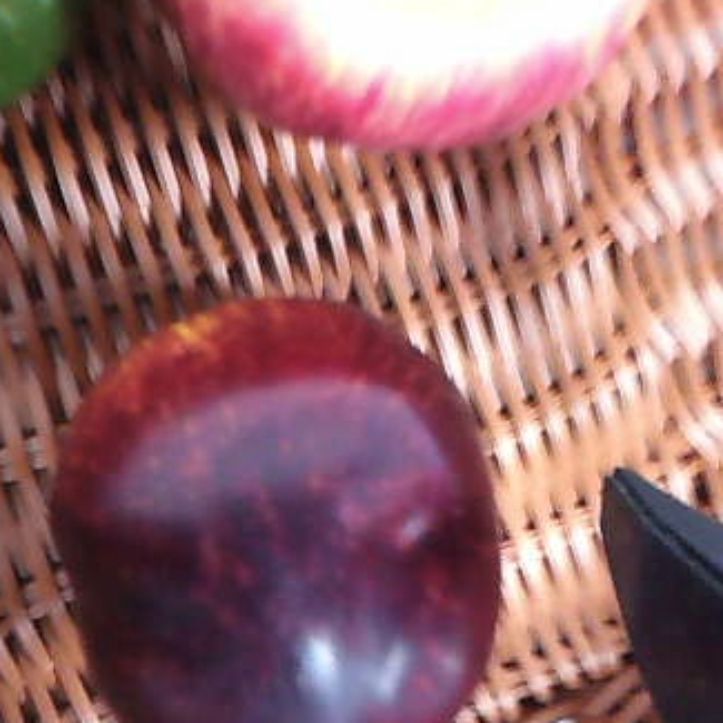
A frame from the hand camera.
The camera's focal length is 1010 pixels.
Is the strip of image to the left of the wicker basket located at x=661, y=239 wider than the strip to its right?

Yes

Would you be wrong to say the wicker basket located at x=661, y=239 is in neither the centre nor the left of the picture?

No

